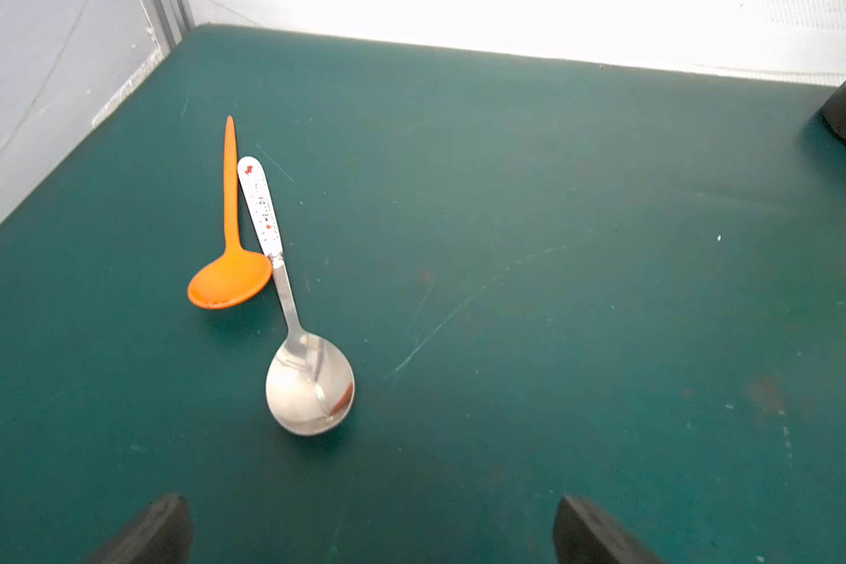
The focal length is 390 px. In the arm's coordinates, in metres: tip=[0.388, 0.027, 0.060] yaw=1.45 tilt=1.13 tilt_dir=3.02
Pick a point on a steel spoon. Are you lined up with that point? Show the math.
Steel spoon: pixel (308, 382)
Where the gripper would land if lowered vertically: (375, 551)
Gap right in the picture: about -0.025 m
Gap up in the picture: about 0.048 m
Picture right, in the arm's axes = (cos(yaw), sin(yaw)) = (cos(1.45), sin(1.45)) = (0.121, 0.993)
Picture up, in the arm's axes = (-sin(yaw), cos(yaw)) = (-0.993, 0.121)
Move = gap right * picture right + gap up * picture up = -0.025 * (0.121, 0.993) + 0.048 * (-0.993, 0.121) = (-0.051, -0.019) m
Goal = tip + move = (0.388, 0.027) + (-0.051, -0.019) = (0.337, 0.008) m
Length of the move = sqrt((-0.051)^2 + (-0.019)^2) = 0.054 m
Lined up (within 0.02 m)? 0.054 >= 0.02, so no
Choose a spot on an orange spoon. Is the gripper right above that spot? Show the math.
Orange spoon: pixel (232, 279)
Where the gripper would land if lowered vertically: (375, 551)
Gap right in the picture: about -0.069 m
Gap up in the picture: about 0.104 m
Picture right, in the arm's axes = (cos(yaw), sin(yaw)) = (cos(1.45), sin(1.45)) = (0.121, 0.993)
Picture up, in the arm's axes = (-sin(yaw), cos(yaw)) = (-0.993, 0.121)
Move = gap right * picture right + gap up * picture up = -0.069 * (0.121, 0.993) + 0.104 * (-0.993, 0.121) = (-0.112, -0.056) m
Goal = tip + move = (0.388, 0.027) + (-0.112, -0.056) = (0.276, -0.029) m
Length of the move = sqrt((-0.112)^2 + (-0.056)^2) = 0.125 m
Lined up (within 0.02 m)? 0.125 >= 0.02, so no
